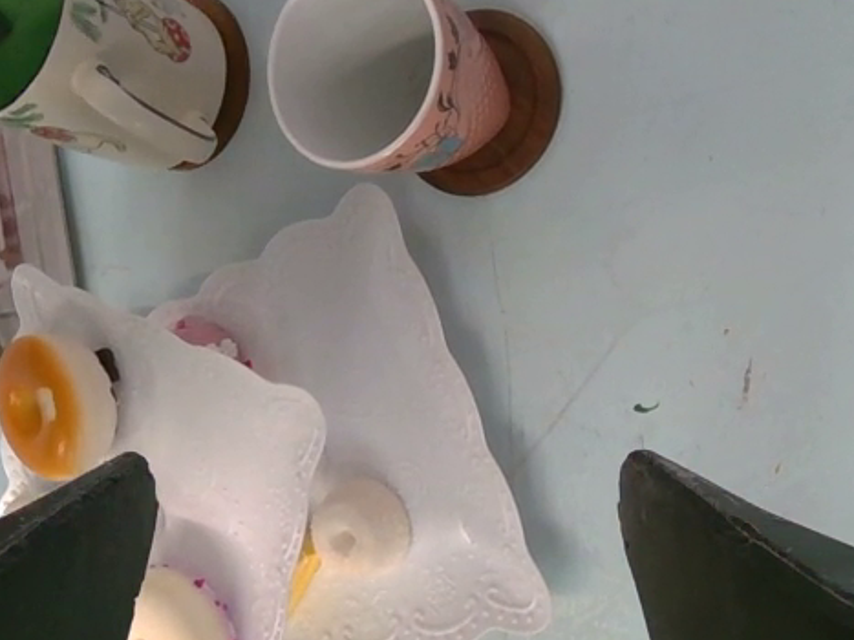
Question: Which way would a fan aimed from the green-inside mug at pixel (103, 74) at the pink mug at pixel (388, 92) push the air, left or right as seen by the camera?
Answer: right

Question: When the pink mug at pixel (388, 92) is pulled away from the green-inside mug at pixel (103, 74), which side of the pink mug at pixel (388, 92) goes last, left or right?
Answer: left

